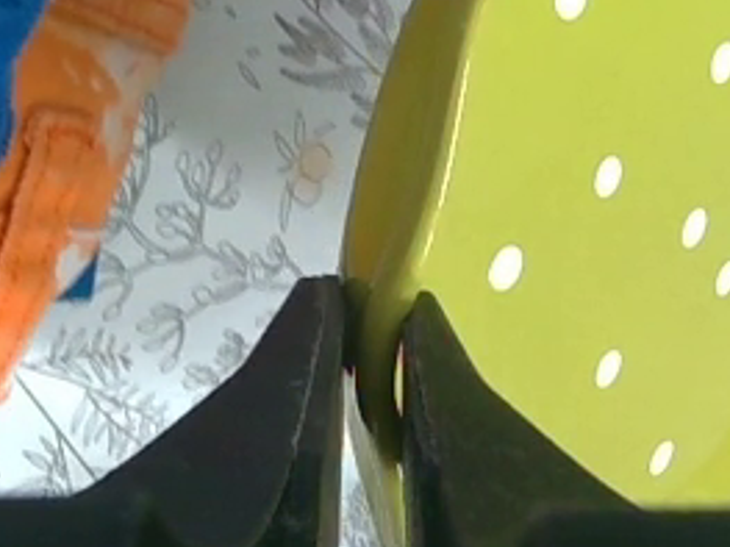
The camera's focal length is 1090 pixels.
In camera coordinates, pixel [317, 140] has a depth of 29 cm.
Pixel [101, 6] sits 19 cm from the camera.
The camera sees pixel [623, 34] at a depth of 17 cm.
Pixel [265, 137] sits 28 cm from the camera.
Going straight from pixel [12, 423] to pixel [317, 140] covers 11 cm.
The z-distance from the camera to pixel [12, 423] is 26 cm.
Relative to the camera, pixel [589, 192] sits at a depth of 18 cm.
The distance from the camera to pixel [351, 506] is 34 cm.
